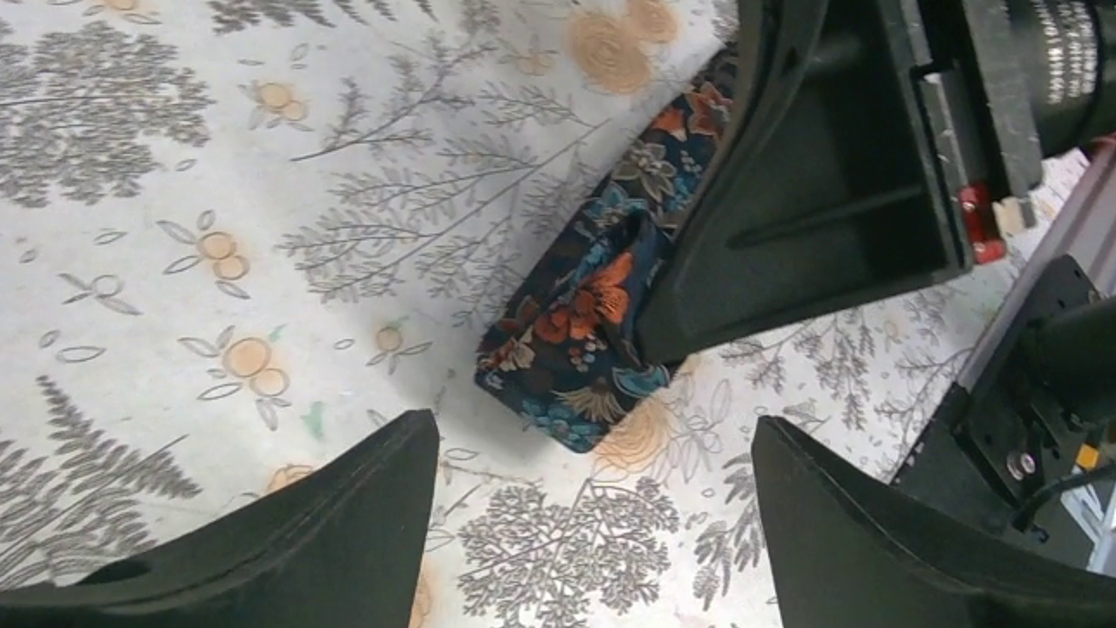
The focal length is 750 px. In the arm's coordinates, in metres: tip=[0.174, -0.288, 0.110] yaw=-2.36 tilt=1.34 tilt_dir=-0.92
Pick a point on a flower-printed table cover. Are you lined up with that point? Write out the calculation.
Flower-printed table cover: pixel (251, 137)
Where the gripper would land, going straight down: (436, 519)
Error right in the image ≈ -0.077 m
Error up in the image ≈ 0.116 m
Image right, in the arm's axes = (cos(yaw), sin(yaw)) = (cos(-2.36), sin(-2.36)) = (-0.710, -0.704)
Image up, in the arm's axes = (-sin(yaw), cos(yaw)) = (0.704, -0.710)
Move = error right × image right + error up × image up = -0.077 × (-0.710, -0.704) + 0.116 × (0.704, -0.710) = (0.136, -0.028) m
Target = tip + move = (0.174, -0.288) + (0.136, -0.028) = (0.310, -0.316) m
Length of the move = √(0.136² + (-0.028)²) = 0.139 m
Lined up (within 0.02 m)? 0.139 ≥ 0.02, so no
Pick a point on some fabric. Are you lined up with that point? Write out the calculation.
Fabric: pixel (566, 372)
Where the gripper would land, going straight down: (436, 519)
Error right in the image ≈ 0.014 m
Error up in the image ≈ 0.031 m
Image right, in the arm's axes = (cos(yaw), sin(yaw)) = (cos(-2.36), sin(-2.36)) = (-0.710, -0.704)
Image up, in the arm's axes = (-sin(yaw), cos(yaw)) = (0.704, -0.710)
Move = error right × image right + error up × image up = 0.014 × (-0.710, -0.704) + 0.031 × (0.704, -0.710) = (0.012, -0.032) m
Target = tip + move = (0.174, -0.288) + (0.012, -0.032) = (0.186, -0.320) m
Length of the move = √(0.012² + (-0.032)²) = 0.034 m
Lined up (within 0.02 m)? 0.034 ≥ 0.02, so no
